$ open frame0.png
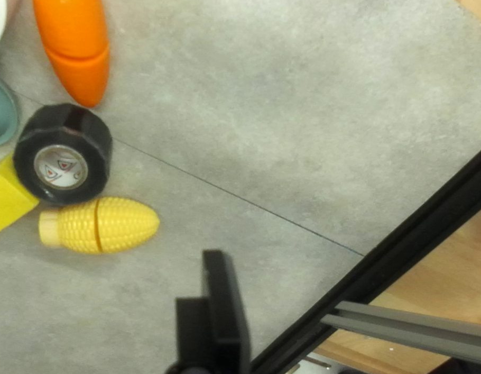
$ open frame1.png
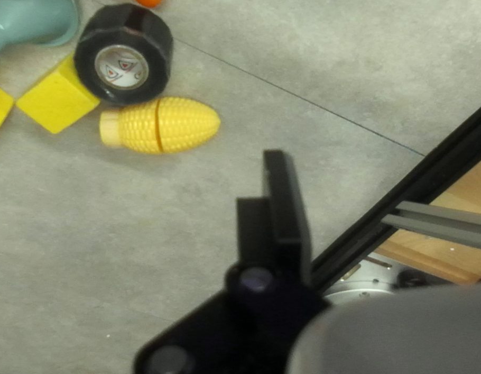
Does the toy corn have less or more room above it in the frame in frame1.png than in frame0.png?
Less
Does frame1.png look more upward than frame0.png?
No
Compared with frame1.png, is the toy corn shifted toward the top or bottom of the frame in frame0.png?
Bottom
